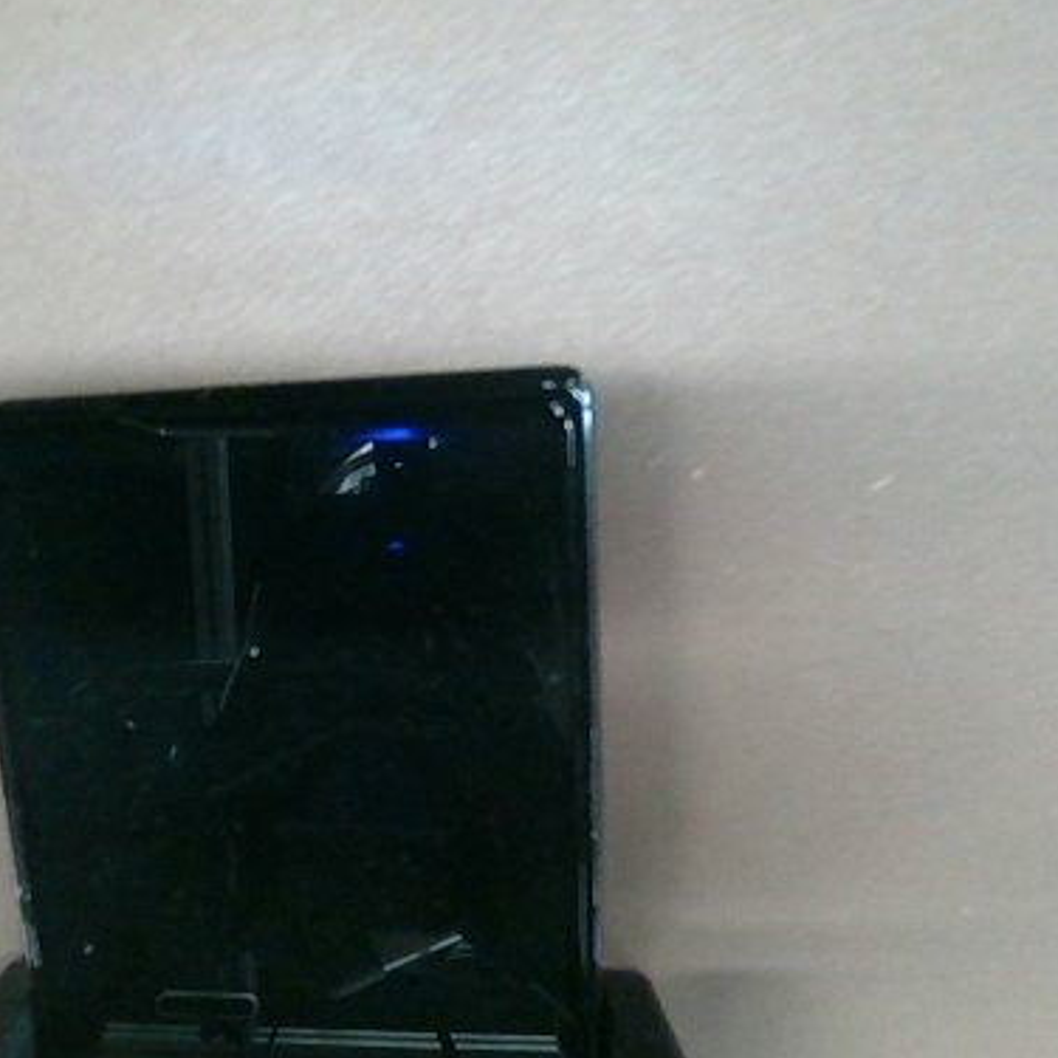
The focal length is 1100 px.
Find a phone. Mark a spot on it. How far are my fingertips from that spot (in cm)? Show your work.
Where the fingertips would meet: at (338, 1011), depth: about 16.4 cm
Phone: at (280, 695), depth: about 12.2 cm
Forward = object depth - fingertip depth = 12.2 - 16.4 = -4.2 cm
Right of the fingertips: about -0.4 cm
Down from the fingertips: about -5.1 cm
Straight-line distance = sqrt(forward^2 + right^2 + down^2) = sqrt((-4.2)^2 + (-0.4)^2 + (-5.1)^2) = 6.6 cm
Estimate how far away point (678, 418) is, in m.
0.130
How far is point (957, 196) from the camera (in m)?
0.123
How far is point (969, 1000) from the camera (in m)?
0.148
